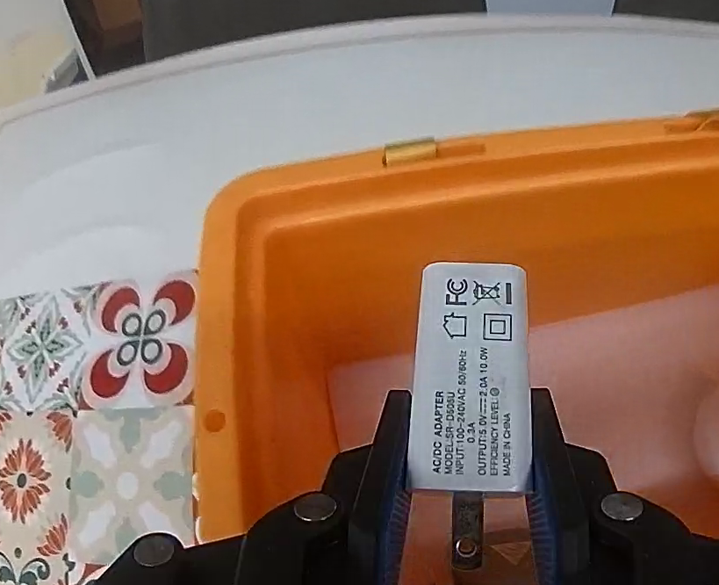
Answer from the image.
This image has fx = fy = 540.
Query: Estimate the distance between the camera and the adapter near column 471, row 377. [mm]
Result: About 97 mm
Query: please estimate depth for the surface at column 344, row 402
[mm]
Result: About 289 mm
Query: How far from the camera would you say the surface at column 622, row 111 is in mm?
Result: About 409 mm
